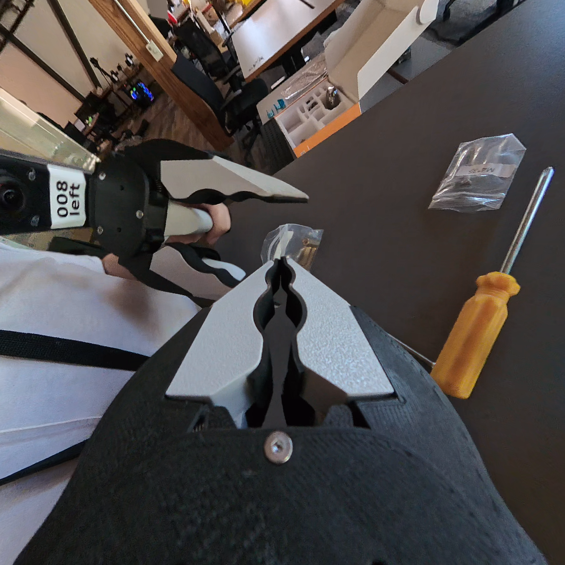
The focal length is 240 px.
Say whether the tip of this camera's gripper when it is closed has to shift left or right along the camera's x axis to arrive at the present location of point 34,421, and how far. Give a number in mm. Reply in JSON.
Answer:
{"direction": "left", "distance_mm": 147}

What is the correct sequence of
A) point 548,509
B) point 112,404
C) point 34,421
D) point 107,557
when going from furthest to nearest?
point 34,421
point 548,509
point 112,404
point 107,557

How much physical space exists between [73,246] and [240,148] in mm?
1997

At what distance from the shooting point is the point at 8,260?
19.2 centimetres

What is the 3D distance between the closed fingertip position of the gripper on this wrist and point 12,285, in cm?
20.3

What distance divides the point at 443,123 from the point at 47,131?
3885 millimetres

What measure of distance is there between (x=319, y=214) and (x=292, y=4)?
8.495 ft

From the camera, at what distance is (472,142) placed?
0.574ft

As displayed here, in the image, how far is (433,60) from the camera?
2.960 ft

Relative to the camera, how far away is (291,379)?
0.174m

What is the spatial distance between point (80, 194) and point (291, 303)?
7.01 inches

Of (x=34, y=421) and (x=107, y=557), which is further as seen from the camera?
(x=34, y=421)

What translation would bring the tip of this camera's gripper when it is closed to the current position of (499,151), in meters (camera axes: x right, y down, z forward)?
(0.147, -0.074, 0.006)

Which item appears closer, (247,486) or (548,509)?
(247,486)

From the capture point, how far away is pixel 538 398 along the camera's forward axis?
110 millimetres

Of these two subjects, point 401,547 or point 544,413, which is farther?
point 544,413

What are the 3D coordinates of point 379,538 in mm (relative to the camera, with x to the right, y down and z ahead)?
(16, 42, 39)

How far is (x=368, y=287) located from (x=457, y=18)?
3.098 meters

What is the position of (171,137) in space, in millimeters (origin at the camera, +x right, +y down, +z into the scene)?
(-1952, -2542, 4166)

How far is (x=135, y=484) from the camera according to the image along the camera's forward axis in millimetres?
45

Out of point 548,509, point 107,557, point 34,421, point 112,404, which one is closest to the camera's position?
point 107,557

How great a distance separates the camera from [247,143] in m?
2.635

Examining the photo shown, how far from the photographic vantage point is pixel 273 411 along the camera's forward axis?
0.171m

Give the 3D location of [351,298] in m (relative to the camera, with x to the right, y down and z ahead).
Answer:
(0.051, 0.012, 0.176)

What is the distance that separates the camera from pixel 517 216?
14.4 cm

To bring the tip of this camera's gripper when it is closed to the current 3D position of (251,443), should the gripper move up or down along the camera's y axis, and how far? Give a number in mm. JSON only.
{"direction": "down", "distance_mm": 48}

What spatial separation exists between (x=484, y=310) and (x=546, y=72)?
19.4cm
